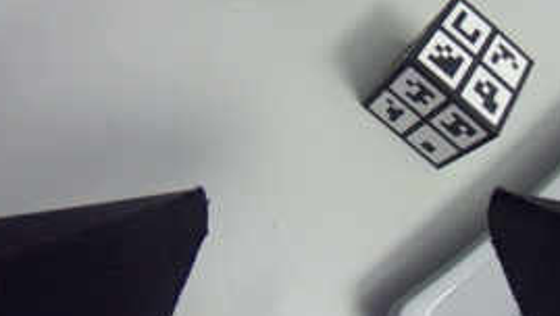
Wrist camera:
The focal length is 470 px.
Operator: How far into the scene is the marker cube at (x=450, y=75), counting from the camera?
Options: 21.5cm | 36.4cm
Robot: 21.5cm
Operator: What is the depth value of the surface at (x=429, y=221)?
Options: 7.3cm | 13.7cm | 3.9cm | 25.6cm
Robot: 25.6cm
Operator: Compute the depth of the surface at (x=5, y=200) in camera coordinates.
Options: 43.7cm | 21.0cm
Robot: 21.0cm
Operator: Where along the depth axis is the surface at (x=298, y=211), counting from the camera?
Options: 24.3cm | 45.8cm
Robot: 24.3cm
